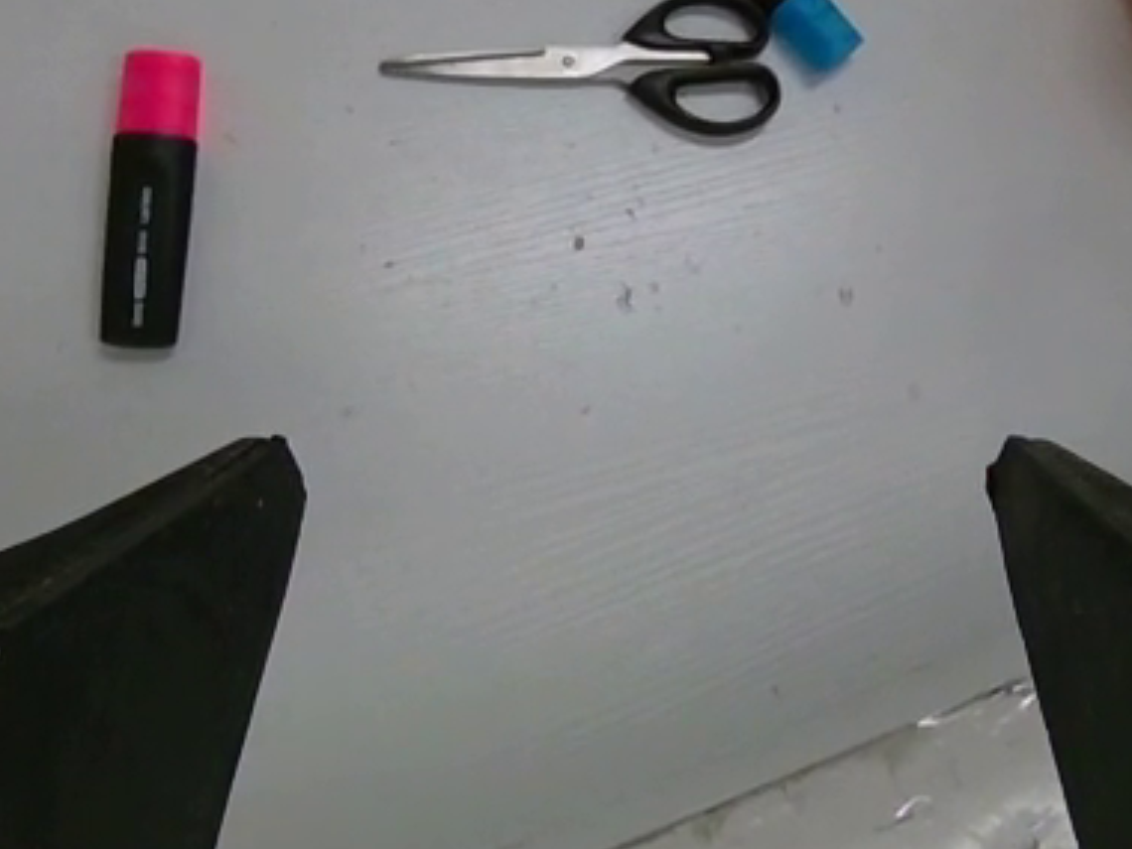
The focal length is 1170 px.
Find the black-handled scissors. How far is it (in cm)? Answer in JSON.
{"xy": [659, 64], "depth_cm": 46.7}
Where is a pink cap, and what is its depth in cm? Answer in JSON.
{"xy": [156, 78], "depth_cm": 40.0}
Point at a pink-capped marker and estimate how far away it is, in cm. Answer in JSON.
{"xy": [156, 138], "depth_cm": 39.5}
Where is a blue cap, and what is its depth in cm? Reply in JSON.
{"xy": [811, 22], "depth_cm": 47.8}
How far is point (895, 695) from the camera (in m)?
0.42
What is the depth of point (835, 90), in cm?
49.0
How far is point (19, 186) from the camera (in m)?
0.39
